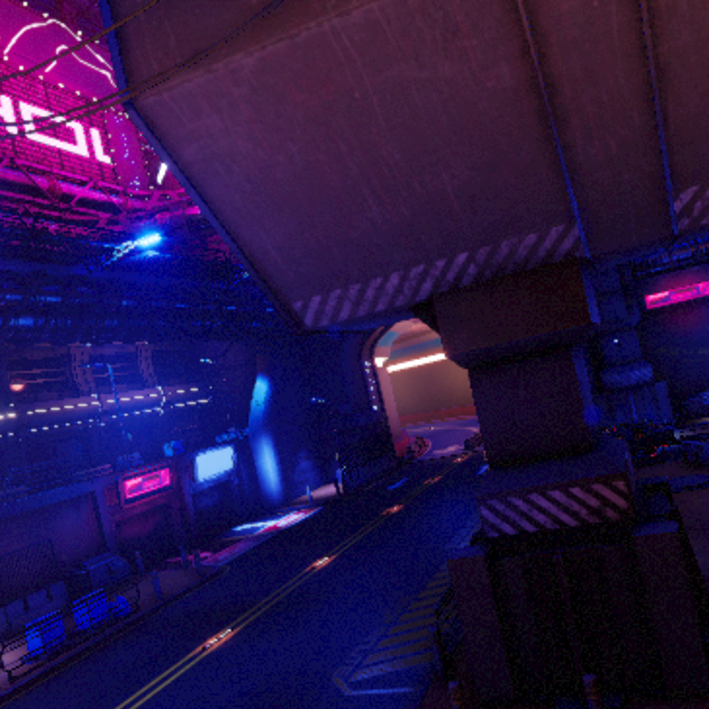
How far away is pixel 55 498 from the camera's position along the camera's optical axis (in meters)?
28.4

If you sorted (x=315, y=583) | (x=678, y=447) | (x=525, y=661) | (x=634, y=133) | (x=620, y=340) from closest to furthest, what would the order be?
1. (x=634, y=133)
2. (x=525, y=661)
3. (x=315, y=583)
4. (x=678, y=447)
5. (x=620, y=340)

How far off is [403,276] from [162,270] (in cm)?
1825

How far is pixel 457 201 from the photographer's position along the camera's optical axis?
9942 mm

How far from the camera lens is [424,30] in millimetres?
8220

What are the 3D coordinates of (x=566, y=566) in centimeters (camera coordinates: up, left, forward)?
(-362, -364, 1010)

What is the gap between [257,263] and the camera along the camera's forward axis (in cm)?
1161

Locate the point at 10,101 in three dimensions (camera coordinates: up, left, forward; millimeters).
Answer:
(13537, 18078, 36930)

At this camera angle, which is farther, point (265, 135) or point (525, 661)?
point (525, 661)

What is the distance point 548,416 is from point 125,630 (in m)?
17.8

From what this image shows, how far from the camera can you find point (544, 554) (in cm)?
1025

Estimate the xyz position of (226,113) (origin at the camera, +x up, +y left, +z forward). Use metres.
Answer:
(3.54, 1.80, 9.62)

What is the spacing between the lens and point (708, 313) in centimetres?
3487

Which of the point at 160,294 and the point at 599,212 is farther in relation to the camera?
the point at 160,294

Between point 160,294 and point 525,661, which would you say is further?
point 160,294

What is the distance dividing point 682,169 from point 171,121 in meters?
7.72

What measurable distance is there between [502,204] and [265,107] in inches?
152

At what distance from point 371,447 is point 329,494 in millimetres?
4862

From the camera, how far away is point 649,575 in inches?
372

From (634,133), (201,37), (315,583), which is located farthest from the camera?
(315,583)

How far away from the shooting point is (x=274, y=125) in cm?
961

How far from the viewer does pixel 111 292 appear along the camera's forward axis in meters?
25.3

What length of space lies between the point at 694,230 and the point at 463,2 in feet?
17.0
